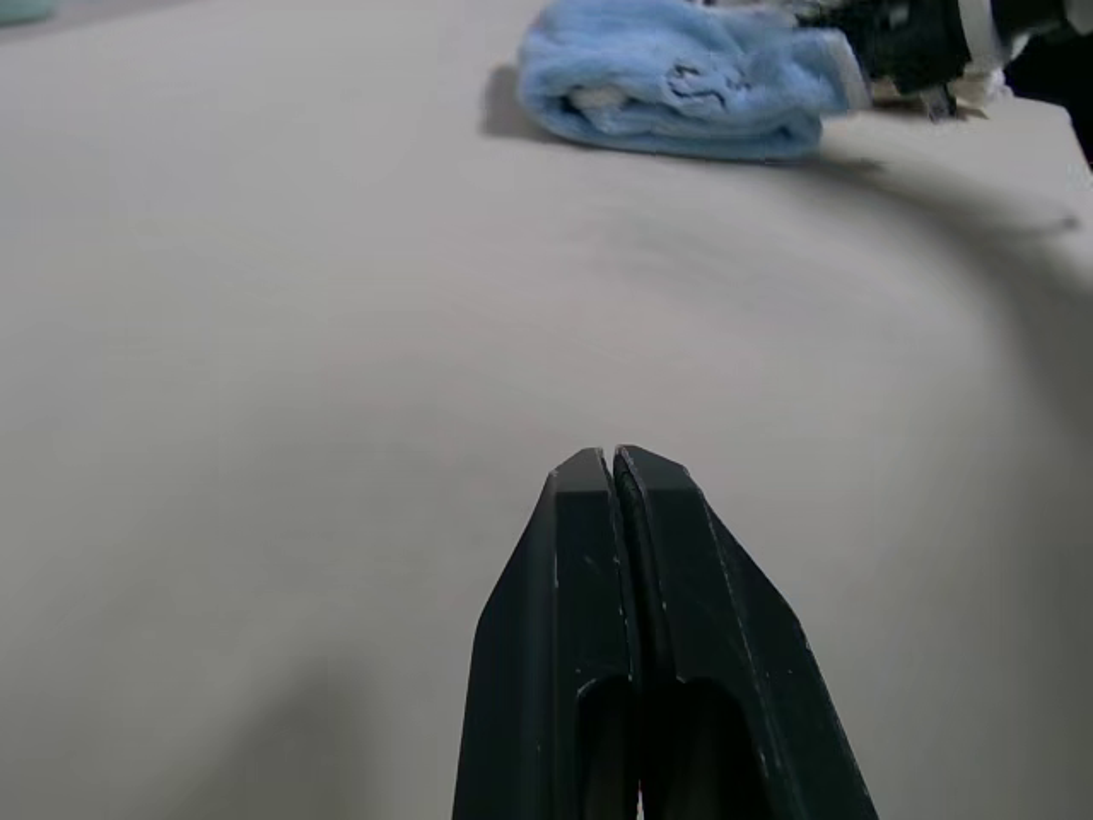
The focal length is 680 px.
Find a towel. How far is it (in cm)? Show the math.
Pixel: (680, 77)
Edges: (519, 65), (868, 92)
Size in pixels = √((868 - 519)² + (92 - 65)²) = 350 px
Actual size ≈ 16.8 cm
Depth = focal length × actual size / size in pixels = 680 × 16.8 / 350 = 32.6 cm
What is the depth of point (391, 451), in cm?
17.5
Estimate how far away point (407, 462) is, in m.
0.17
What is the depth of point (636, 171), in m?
0.33
